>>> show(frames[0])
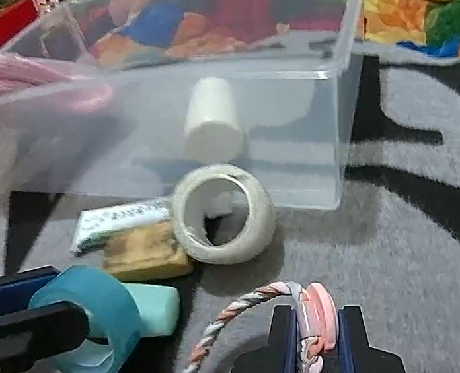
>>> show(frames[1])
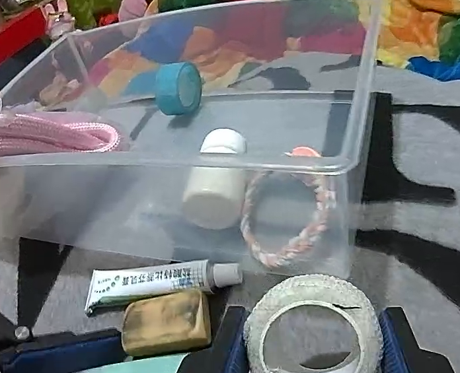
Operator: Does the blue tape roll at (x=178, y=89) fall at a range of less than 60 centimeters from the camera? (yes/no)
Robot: Yes.
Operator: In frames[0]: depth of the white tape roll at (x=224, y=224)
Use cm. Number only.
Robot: 18
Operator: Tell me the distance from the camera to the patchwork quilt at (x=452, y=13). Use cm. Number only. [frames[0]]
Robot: 57
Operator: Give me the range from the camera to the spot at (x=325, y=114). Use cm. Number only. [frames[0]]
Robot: 14
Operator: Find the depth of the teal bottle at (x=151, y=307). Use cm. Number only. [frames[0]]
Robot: 15
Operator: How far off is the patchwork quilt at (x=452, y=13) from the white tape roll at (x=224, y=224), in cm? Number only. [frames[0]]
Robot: 62
